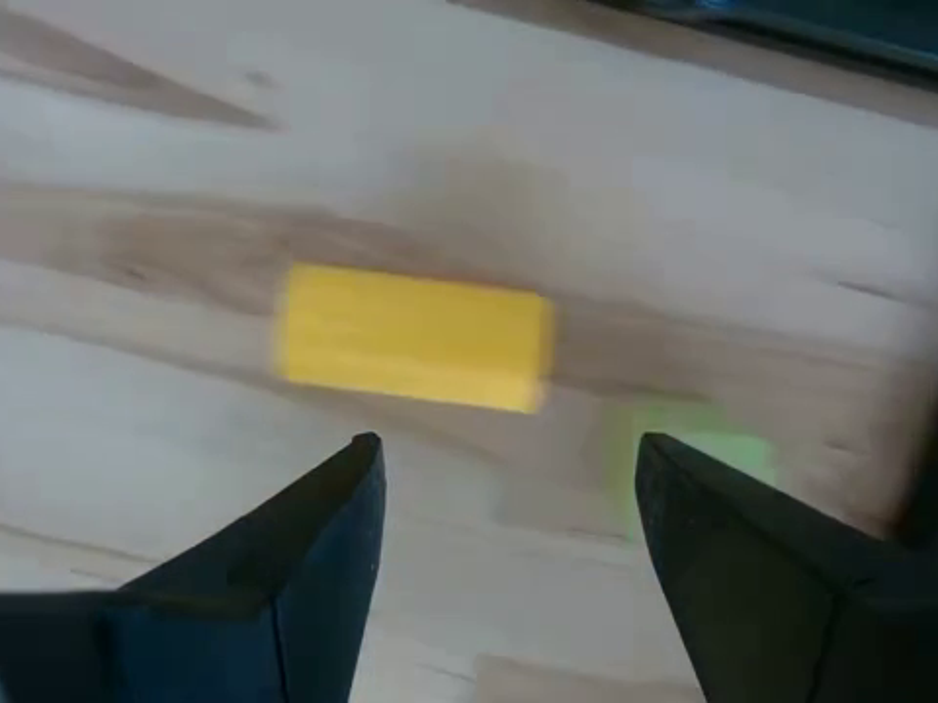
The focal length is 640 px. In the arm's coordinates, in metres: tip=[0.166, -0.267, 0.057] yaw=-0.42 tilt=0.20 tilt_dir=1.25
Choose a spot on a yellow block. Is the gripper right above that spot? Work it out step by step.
Yellow block: at (415, 336)
Where the gripper would land: (500, 412)
Gap right in the picture ~ -0.019 m
Gap up in the picture ~ 0.017 m
Picture right, in the arm's axes = (cos(yaw), sin(yaw)) = (cos(-0.42), sin(-0.42)) = (0.913, -0.408)
Picture up, in the arm's axes = (-sin(yaw), cos(yaw)) = (0.408, 0.913)
Move = gap right * picture right + gap up * picture up = -0.019 * (0.913, -0.408) + 0.017 * (0.408, 0.913) = (-0.010, 0.023) m
New position = tip + move = (0.166, -0.267) + (-0.010, 0.023) = (0.156, -0.244) m
Length of the move = sqrt((-0.010)**2 + 0.023**2) = 0.025 m
Lined up (within 0.02 m)? 0.025 >= 0.02, so no
